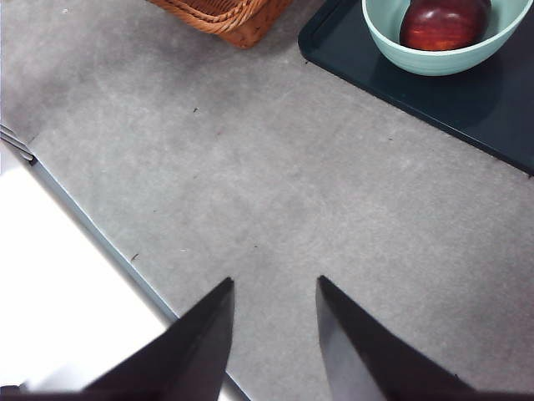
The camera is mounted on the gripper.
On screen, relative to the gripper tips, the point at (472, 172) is higher.
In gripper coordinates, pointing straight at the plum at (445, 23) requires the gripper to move up.
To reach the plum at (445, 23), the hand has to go right.
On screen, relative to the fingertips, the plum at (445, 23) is higher.
